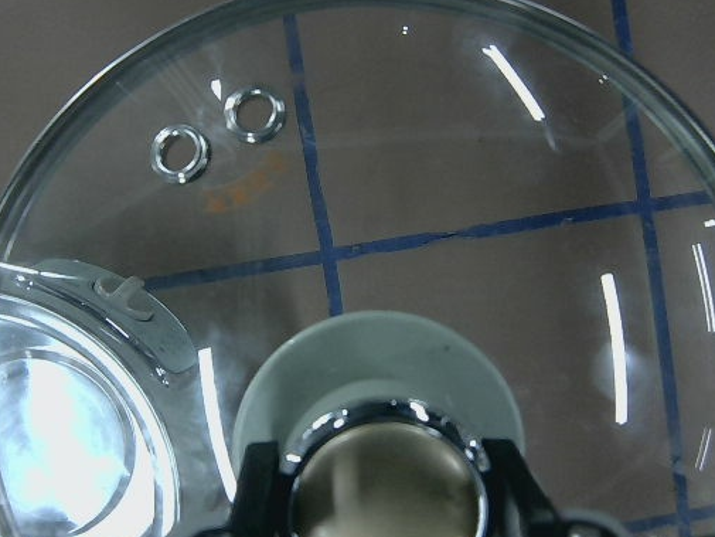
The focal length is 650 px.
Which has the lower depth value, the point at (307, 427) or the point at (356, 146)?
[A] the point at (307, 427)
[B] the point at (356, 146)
[A] the point at (307, 427)
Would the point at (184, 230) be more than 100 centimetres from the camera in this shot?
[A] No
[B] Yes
[A] No
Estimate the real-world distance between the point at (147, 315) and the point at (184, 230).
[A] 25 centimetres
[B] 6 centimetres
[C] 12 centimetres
[C] 12 centimetres
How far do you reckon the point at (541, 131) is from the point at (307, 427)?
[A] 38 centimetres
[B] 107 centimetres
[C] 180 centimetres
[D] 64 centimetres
[A] 38 centimetres
